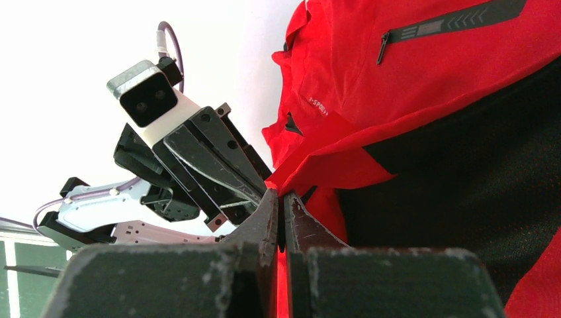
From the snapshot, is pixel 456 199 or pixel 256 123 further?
pixel 256 123

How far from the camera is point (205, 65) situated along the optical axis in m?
0.744

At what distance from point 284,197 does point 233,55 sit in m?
0.688

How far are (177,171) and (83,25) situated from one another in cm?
67.2

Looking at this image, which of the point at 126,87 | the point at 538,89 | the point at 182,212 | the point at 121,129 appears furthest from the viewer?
the point at 121,129

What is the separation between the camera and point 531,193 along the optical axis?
5.45 inches

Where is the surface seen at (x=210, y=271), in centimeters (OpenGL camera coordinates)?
(-0.8, -1.3, -3.3)

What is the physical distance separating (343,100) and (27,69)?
0.805m

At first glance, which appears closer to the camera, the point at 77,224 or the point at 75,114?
the point at 77,224

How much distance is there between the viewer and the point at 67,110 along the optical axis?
752 mm

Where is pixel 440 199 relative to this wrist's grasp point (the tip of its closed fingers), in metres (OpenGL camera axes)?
(0.110, -0.010, -0.047)

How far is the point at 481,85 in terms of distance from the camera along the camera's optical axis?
0.605ft

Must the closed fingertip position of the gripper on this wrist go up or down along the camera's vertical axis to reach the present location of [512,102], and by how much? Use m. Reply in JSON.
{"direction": "up", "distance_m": 0.050}

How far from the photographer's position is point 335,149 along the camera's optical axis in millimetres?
170

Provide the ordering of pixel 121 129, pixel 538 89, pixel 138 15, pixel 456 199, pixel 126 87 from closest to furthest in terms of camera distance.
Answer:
pixel 538 89 → pixel 456 199 → pixel 126 87 → pixel 138 15 → pixel 121 129

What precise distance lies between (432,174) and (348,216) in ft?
0.363

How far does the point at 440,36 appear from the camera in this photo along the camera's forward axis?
238 millimetres

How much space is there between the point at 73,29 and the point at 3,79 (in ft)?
0.743

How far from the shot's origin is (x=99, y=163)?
81.7 cm

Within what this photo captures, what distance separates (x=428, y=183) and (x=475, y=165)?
0.041 meters

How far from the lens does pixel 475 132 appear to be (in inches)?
6.91

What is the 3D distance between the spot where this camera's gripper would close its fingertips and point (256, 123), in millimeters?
685

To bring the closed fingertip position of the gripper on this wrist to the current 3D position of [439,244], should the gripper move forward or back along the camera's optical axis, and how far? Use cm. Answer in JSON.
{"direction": "forward", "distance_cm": 3.9}

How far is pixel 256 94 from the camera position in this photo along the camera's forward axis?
0.787 meters

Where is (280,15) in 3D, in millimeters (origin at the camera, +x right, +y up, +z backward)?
(-6, 361, -712)

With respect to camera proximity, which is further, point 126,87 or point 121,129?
point 121,129

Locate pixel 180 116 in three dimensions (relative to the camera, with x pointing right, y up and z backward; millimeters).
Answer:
(-90, 37, -249)
